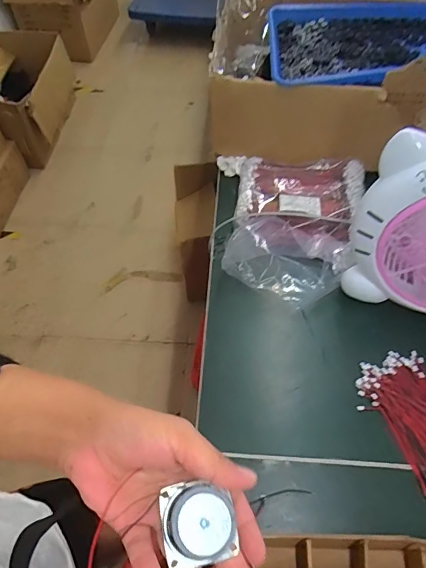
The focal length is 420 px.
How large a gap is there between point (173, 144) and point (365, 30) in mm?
1137

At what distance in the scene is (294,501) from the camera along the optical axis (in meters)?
0.49

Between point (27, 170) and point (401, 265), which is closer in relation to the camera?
point (401, 265)

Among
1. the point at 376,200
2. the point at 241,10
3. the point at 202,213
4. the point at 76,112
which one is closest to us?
the point at 376,200

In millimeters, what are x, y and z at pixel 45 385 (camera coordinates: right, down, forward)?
(-122, 73, 307)

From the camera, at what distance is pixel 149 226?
161.4 centimetres

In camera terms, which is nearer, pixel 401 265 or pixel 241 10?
pixel 401 265

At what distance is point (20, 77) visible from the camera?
175.8 centimetres

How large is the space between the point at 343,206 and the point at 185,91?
1451 millimetres

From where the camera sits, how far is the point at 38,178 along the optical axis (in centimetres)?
169.2

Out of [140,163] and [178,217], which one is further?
[140,163]

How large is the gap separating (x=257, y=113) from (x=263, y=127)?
0.03 m

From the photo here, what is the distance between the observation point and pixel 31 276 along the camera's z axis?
1516 millimetres

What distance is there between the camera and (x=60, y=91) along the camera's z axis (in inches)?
64.50

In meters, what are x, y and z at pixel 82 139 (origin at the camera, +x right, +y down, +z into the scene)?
(-0.560, -0.621, 1.818)

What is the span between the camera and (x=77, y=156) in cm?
177.0

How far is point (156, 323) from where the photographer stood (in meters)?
1.44

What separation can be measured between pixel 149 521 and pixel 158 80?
197.0 centimetres

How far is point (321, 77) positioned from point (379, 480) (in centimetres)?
57.5

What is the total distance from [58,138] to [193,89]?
620 mm

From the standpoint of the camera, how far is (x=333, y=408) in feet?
1.81

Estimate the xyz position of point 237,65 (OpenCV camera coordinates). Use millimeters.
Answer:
(47, -416, 803)

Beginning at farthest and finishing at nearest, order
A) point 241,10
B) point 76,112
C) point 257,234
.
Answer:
point 76,112 > point 241,10 > point 257,234
